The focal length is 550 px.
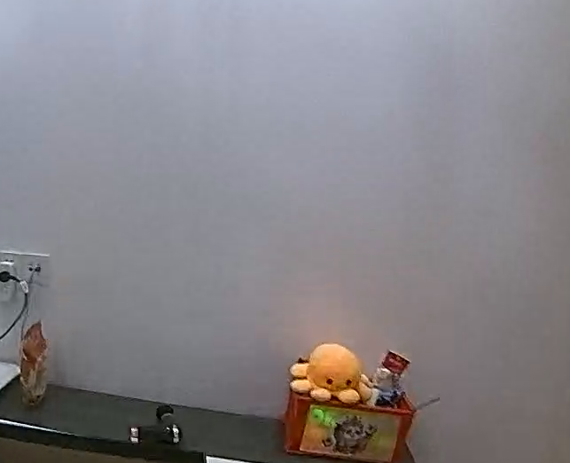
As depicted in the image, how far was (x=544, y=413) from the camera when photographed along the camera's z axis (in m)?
1.58

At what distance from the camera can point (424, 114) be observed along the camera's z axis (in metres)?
1.49

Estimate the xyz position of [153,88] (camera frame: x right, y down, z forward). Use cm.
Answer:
(-33.1, -39.5, 142.7)

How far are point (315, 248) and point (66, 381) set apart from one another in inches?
31.92

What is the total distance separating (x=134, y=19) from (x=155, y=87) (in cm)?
21.0

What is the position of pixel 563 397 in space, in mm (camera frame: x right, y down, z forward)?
(952, 463, 1585)

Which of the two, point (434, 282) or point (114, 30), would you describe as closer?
point (114, 30)

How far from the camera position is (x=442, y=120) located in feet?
4.90

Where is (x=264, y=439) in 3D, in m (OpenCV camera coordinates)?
(-0.039, 0.533, 1.353)

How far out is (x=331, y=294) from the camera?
1.50 meters

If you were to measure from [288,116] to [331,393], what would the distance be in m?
0.72

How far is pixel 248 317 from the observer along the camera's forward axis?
1489 mm

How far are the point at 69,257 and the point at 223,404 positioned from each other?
0.61 m

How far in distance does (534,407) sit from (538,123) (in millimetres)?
851

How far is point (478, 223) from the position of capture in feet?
5.00

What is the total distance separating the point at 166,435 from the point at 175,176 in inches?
26.56

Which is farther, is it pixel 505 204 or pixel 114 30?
pixel 505 204

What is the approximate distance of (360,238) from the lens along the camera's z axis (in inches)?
58.95

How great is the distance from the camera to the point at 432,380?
1.54 m

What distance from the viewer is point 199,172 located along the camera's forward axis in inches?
57.14
